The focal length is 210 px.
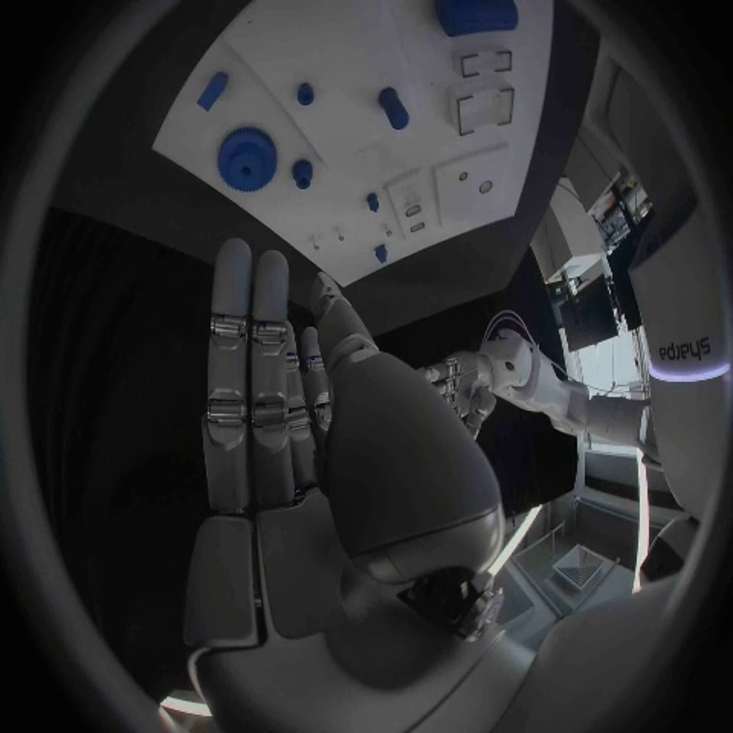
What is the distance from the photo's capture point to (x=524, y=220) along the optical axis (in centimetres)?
30.8

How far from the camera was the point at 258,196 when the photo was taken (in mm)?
202

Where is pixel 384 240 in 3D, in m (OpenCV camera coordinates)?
(0.040, -0.179, 0.337)

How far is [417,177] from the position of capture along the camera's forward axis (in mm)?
220

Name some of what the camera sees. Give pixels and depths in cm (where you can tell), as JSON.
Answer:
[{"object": "disc", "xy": [248, 158], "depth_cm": 14.1}, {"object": "board", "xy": [367, 63]}]

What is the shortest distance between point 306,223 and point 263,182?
3.74 inches

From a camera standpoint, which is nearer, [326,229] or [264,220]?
[264,220]

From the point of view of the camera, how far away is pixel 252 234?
252 millimetres

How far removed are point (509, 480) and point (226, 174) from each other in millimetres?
1586

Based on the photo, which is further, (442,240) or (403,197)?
(442,240)

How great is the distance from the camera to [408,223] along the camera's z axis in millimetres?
297

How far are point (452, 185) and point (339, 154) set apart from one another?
0.167m

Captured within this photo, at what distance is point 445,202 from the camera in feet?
0.865

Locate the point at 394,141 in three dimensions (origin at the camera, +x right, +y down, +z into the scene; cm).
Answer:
(3.8, -20.4, 17.7)

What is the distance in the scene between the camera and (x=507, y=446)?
1054 mm

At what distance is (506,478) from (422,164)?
1423mm

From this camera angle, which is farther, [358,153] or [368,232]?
[368,232]

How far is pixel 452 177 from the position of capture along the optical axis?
0.728ft
